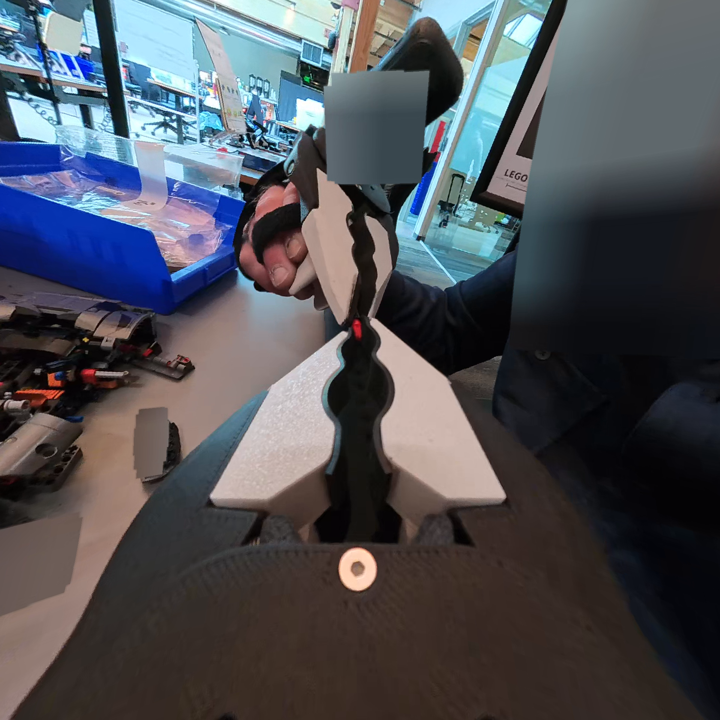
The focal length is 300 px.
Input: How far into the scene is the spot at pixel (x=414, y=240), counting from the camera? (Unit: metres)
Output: 4.46 metres
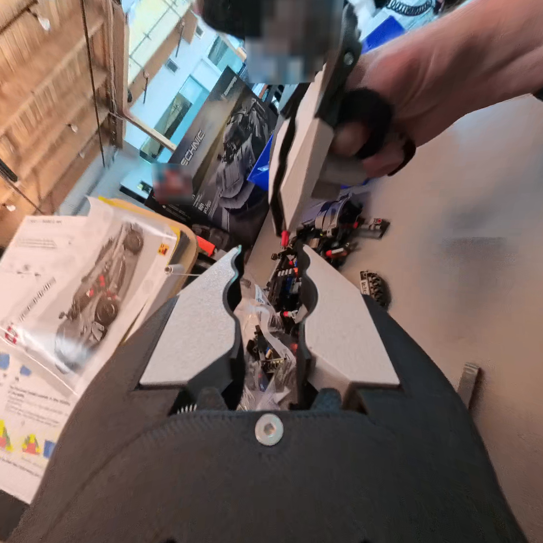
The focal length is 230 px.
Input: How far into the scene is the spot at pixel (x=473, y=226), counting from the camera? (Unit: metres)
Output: 0.21 metres
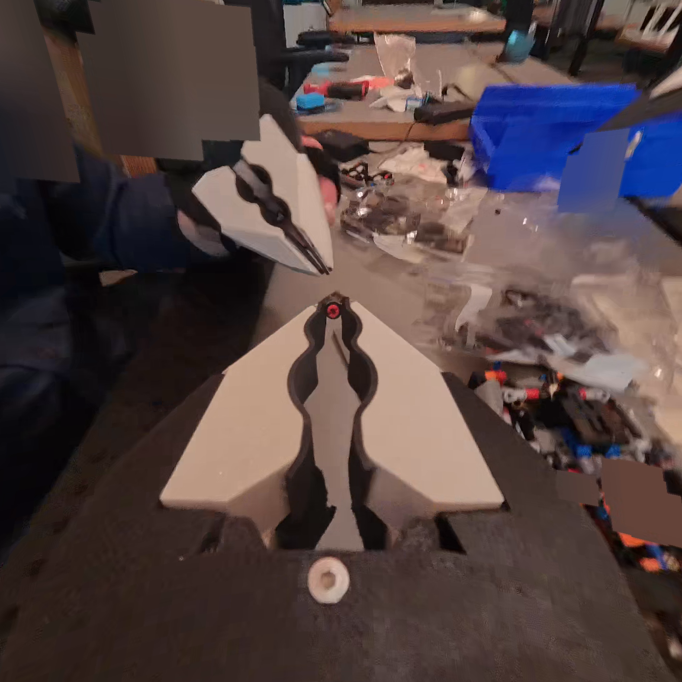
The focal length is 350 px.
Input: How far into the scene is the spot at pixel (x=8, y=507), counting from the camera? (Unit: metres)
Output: 0.30 metres
